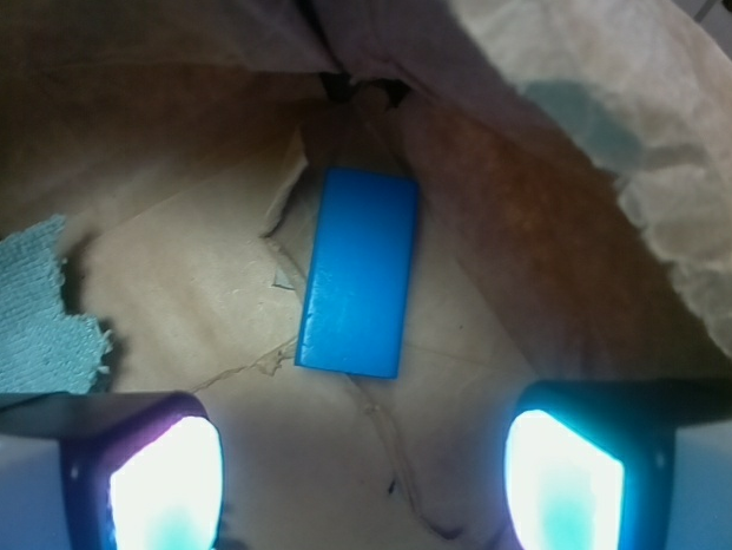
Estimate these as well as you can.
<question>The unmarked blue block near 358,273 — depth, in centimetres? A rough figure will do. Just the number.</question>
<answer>12</answer>
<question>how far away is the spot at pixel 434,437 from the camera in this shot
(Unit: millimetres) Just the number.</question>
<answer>126</answer>
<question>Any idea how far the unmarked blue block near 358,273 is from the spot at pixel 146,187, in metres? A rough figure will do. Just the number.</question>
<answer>0.08</answer>
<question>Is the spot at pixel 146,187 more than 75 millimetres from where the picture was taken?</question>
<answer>Yes.</answer>
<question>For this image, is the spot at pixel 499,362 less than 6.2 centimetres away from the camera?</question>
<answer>No.</answer>
